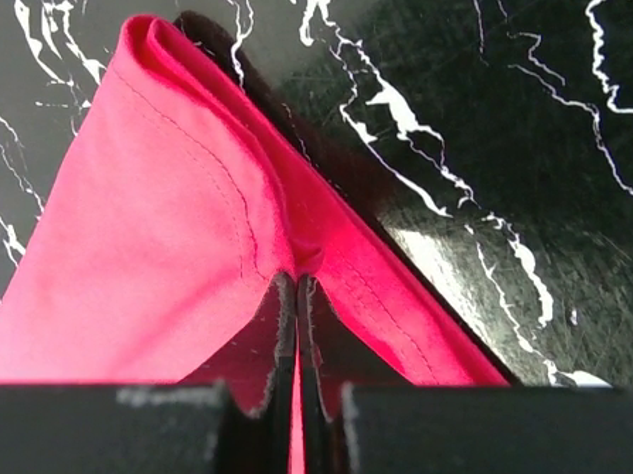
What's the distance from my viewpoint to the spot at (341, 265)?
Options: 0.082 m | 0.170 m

0.170 m

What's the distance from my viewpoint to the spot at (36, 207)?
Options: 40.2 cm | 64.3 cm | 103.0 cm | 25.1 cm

25.1 cm

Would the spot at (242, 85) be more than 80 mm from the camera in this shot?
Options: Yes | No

Yes

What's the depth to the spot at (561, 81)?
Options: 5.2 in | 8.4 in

5.2 in

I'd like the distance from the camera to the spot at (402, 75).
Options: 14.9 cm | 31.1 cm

14.9 cm

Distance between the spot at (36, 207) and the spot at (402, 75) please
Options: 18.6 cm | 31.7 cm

18.6 cm

